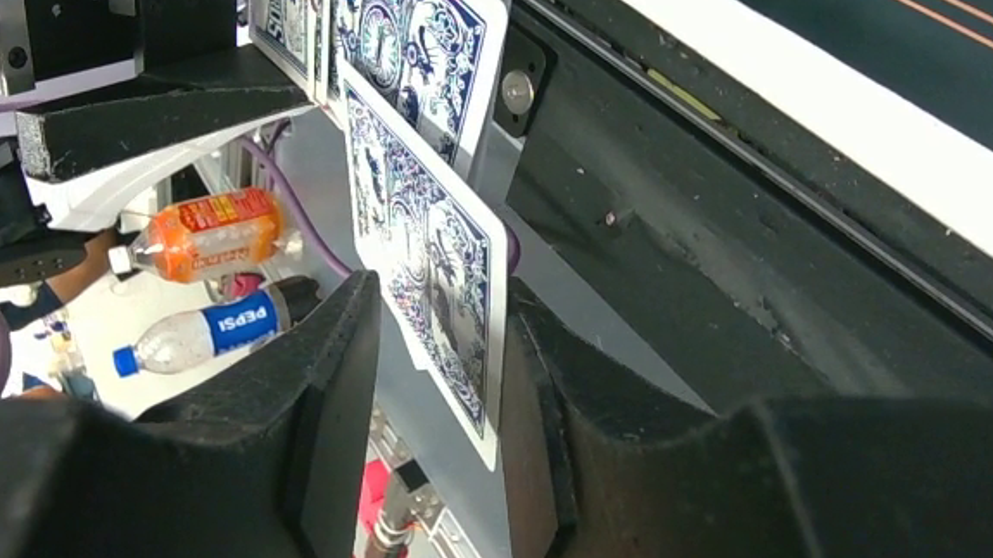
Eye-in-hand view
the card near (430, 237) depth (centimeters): 15
